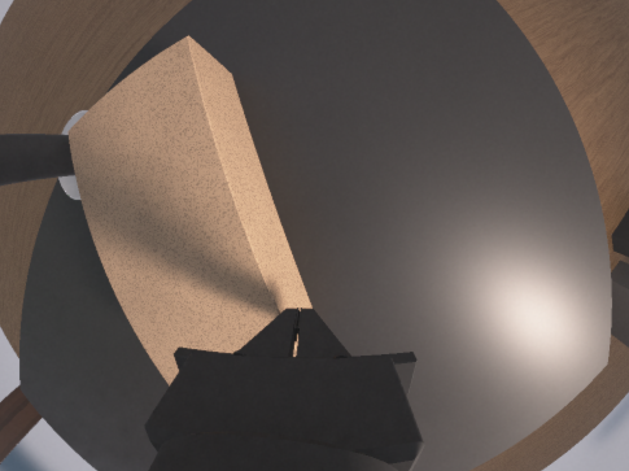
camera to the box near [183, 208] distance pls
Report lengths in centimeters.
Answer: 12.2cm
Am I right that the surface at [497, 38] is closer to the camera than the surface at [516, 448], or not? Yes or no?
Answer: yes
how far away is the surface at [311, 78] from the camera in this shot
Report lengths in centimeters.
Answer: 16.7cm
